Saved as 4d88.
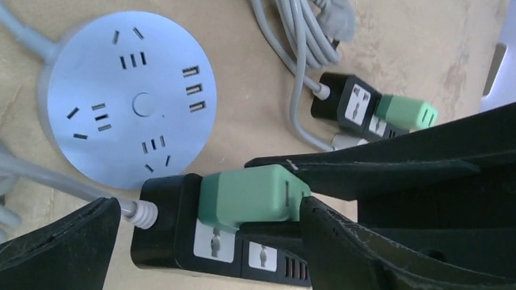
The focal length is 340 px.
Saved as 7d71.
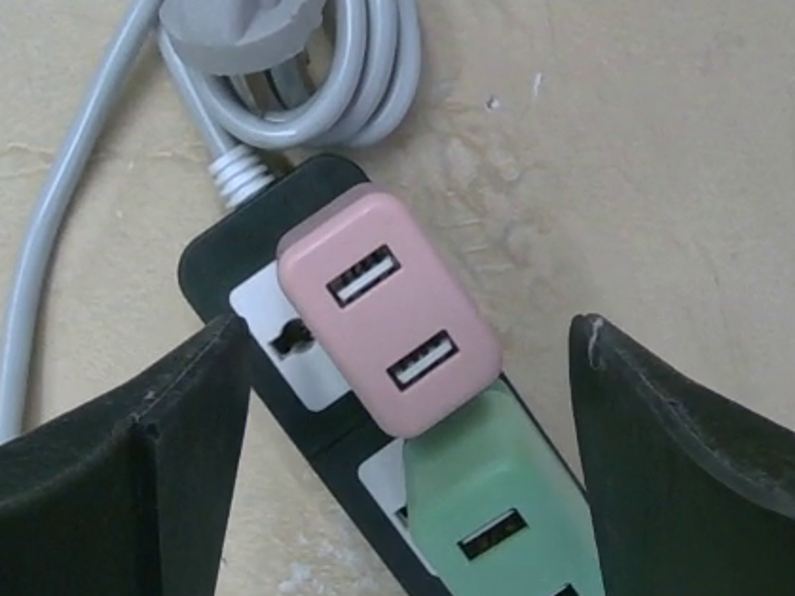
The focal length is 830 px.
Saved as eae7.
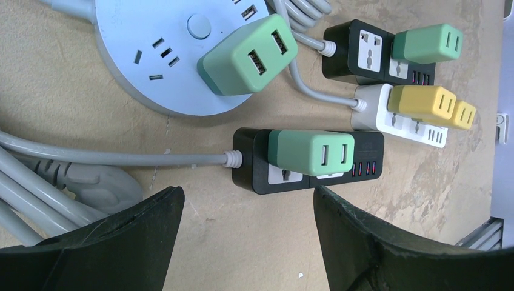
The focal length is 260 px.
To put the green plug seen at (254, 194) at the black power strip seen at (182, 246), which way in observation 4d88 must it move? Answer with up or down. down
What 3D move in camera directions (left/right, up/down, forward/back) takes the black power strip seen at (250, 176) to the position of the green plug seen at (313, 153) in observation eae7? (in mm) right by 38, up by 17, back by 36
